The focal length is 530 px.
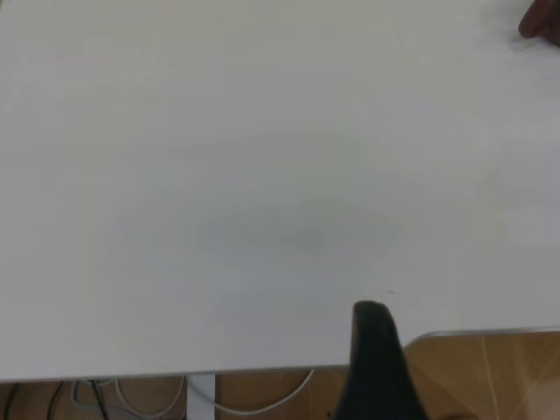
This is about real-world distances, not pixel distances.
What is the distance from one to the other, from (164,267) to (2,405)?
39.07 inches

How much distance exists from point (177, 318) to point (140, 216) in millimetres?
106

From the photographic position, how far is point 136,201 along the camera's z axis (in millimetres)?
513

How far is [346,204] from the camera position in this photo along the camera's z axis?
0.51 meters

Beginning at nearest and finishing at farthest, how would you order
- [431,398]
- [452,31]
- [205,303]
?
[205,303] < [452,31] < [431,398]

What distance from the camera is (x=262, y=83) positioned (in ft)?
1.86

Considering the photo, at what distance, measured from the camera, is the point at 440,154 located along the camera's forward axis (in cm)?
52.8

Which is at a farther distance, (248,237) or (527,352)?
(527,352)

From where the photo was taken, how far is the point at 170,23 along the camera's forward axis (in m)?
0.60

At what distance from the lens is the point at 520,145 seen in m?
0.53

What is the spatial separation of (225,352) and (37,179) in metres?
0.25

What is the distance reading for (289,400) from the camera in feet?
3.91

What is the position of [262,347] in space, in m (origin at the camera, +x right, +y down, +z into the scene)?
(-0.020, 0.112, 0.456)

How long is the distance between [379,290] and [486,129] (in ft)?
0.67

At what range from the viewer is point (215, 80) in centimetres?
57.1

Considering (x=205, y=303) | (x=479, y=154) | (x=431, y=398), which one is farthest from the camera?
(x=431, y=398)

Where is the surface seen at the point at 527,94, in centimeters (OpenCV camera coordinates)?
(24.7, -12.6, 55.5)

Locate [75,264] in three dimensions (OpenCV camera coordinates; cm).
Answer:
(-19.0, 4.4, 48.9)

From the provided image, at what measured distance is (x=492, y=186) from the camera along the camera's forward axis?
1.682ft

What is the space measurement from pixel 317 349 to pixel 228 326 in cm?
7.8

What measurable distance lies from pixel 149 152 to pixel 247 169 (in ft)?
0.33

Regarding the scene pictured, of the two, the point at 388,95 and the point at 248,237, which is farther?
the point at 388,95

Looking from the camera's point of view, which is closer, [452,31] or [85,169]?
[85,169]
